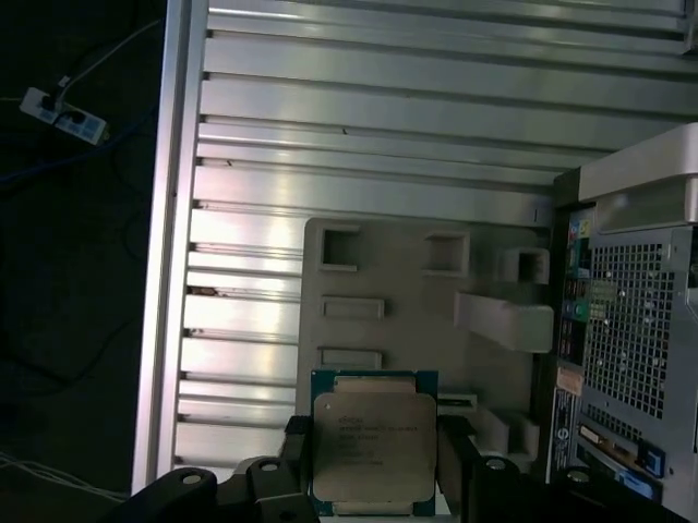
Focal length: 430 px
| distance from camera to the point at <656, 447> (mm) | 266 |
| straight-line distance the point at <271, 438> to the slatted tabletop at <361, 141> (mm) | 290 |
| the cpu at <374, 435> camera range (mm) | 148 |
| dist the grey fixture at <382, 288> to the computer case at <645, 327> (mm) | 201 |
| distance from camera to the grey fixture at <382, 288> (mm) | 395 |
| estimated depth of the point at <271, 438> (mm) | 401 |
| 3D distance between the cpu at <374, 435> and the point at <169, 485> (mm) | 71 |
